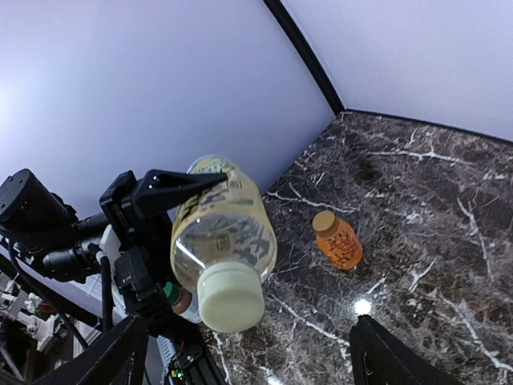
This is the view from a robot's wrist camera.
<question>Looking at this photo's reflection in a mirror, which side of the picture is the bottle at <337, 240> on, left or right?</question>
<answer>left</answer>
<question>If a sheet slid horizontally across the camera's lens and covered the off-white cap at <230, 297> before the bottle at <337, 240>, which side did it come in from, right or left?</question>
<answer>left</answer>
